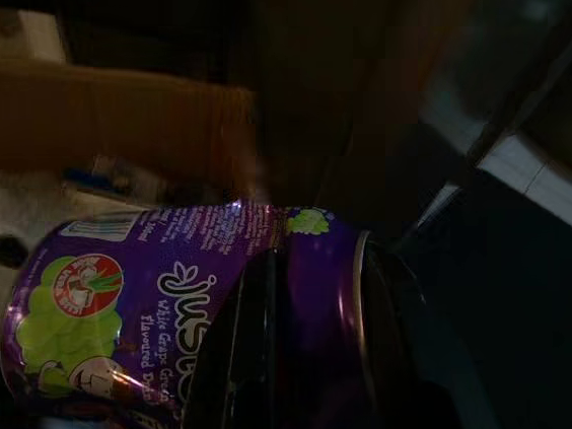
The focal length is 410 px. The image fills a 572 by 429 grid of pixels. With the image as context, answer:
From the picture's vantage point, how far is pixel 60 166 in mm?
449

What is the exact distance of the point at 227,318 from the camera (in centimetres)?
8.6

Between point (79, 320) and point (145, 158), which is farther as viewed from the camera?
point (145, 158)

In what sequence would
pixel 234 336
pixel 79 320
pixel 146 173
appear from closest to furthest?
pixel 234 336
pixel 79 320
pixel 146 173

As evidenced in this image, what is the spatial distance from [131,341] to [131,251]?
0.028m

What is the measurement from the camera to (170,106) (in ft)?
1.350

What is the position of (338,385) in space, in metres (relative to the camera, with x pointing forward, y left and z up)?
(0.087, -0.011, -0.035)

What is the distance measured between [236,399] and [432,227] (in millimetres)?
1065

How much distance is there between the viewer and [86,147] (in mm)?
439

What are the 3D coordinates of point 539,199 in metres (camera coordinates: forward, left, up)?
(1.205, -0.736, 0.045)

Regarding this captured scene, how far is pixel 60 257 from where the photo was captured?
0.406ft

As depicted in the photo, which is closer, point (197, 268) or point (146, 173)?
point (197, 268)

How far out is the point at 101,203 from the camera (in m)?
0.416

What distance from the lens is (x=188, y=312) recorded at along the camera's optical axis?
0.107 metres

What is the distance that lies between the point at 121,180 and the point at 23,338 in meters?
0.349

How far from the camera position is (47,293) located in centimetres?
11.6

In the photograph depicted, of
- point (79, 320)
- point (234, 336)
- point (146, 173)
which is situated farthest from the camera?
point (146, 173)

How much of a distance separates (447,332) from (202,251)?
0.069 meters

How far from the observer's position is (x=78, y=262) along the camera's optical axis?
0.121m

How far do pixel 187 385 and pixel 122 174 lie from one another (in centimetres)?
38.2

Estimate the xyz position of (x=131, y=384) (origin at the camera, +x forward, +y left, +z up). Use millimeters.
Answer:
(103, 37, -41)

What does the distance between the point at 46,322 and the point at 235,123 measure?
33.4cm
